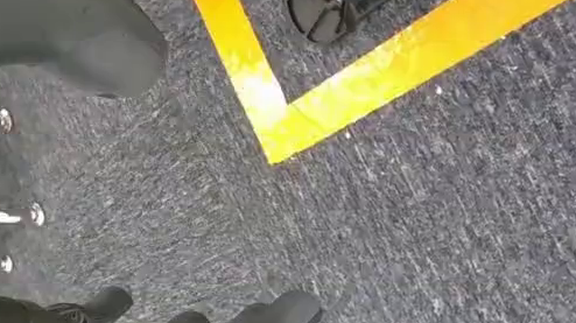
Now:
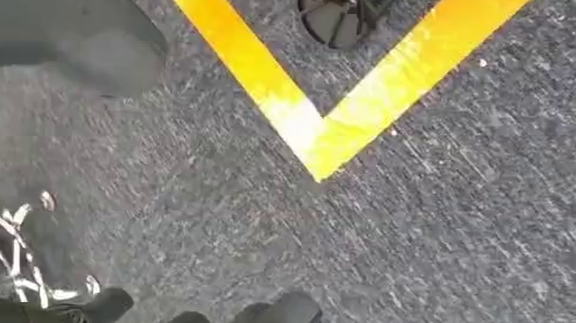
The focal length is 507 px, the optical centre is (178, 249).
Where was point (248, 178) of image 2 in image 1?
[206, 145]
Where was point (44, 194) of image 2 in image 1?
[3, 111]
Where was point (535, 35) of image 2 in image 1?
[489, 78]
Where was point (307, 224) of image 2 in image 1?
[252, 201]
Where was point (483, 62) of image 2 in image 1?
[439, 90]
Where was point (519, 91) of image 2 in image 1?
[463, 125]
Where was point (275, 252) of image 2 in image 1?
[217, 221]
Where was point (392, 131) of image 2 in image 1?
[346, 133]
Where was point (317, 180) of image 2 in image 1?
[270, 162]
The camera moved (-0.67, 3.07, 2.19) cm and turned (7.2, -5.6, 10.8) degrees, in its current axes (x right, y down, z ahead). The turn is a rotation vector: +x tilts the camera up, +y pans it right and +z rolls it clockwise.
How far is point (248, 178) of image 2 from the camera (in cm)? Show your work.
Same point in image 1: (206, 145)
Lens distortion: small
Without the rotation = (206, 145) rotated by (-7.2, 5.6, -10.8) degrees = (241, 201)
Parallax in y = 201 - 178 = 23 px
Pixels from centre = 201 - 249 = -48 px
Depth = (focal length × move down - pixels from centre × move ahead) / parallax = (507 × 3.07 - (-48) × 2.19) / 23 = (1556.49 - (-105.12)) / 23 = 1661.61 / 23 = 72.2 cm
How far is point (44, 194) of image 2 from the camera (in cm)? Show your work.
Same point in image 1: (3, 111)
Lens distortion: small
Without the rotation = (3, 111) rotated by (-7.2, 5.6, -10.8) degrees = (44, 209)
Parallax in y = 209 - 194 = 15 px
Pixels from centre = 209 - 249 = -40 px
Depth = (focal length × move down - pixels from centre × move ahead) / parallax = (507 × 3.07 - (-40) × 2.19) / 15 = (1556.49 - (-87.6)) / 15 = 1644.09 / 15 = 109.6 cm
